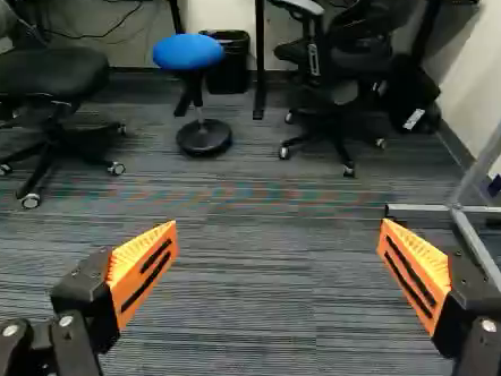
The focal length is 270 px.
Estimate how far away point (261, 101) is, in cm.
192.9
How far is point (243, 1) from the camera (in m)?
1.867
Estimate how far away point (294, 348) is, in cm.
85.3
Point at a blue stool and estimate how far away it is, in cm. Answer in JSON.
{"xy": [185, 56], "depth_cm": 116.1}
